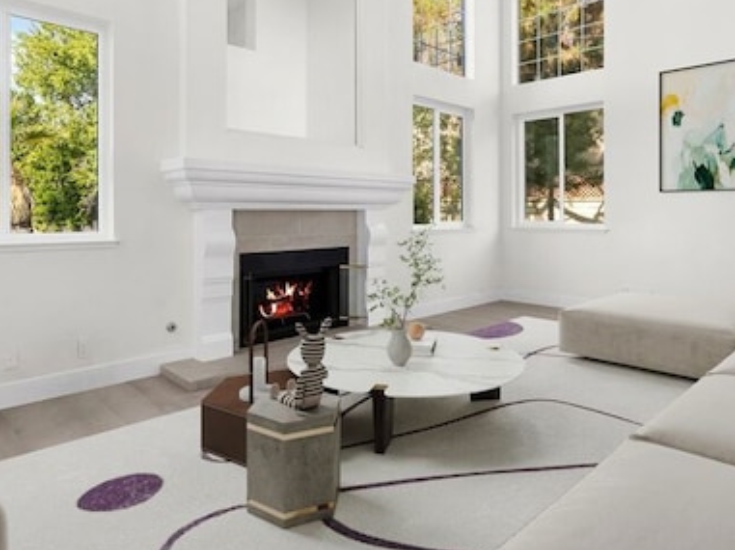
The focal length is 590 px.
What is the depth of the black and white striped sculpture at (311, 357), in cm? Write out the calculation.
Endpoints: (325, 318), (297, 409)
True size ≈ 33.3 cm
Apparent size = √((325 − 297)² + (409 − 318)²) = 95 px
Depth = focal length × true size ÷ apparent size = 590 × 33.3 ÷ 95 = 206.8 cm
